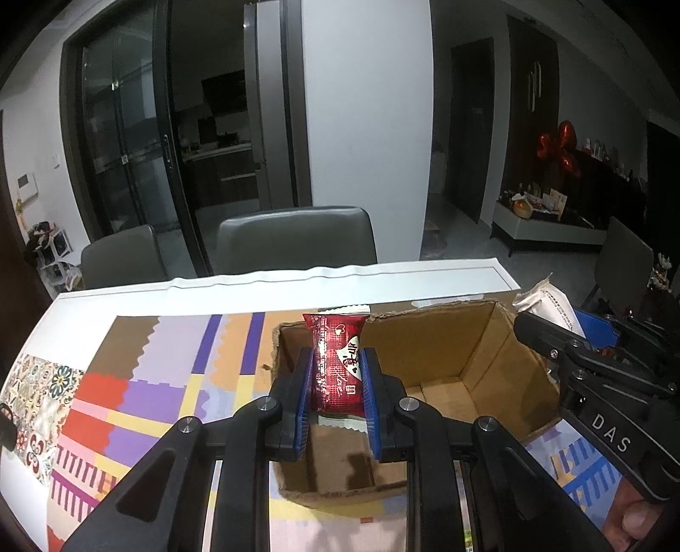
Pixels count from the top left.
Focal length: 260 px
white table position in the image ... 297,284
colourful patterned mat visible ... YES
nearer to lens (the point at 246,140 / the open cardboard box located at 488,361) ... the open cardboard box located at 488,361
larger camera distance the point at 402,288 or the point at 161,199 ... the point at 161,199
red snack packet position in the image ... 337,364
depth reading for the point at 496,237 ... 218.4cm
